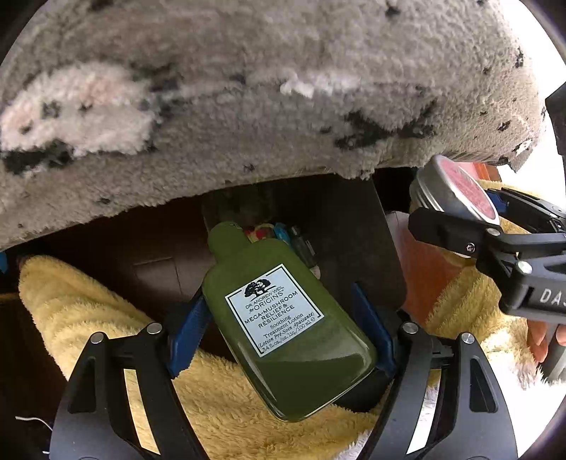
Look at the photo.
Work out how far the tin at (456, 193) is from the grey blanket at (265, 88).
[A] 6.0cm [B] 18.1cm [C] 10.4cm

C

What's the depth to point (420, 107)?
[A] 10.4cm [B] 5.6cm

A

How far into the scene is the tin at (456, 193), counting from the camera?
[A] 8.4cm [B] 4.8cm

A

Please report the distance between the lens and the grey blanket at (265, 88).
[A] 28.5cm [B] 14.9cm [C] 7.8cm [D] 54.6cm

C

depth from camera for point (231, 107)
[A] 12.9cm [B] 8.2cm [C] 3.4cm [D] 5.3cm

B

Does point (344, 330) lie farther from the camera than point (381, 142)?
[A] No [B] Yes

A

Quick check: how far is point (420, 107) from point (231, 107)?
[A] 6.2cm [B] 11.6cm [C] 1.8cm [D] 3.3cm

B

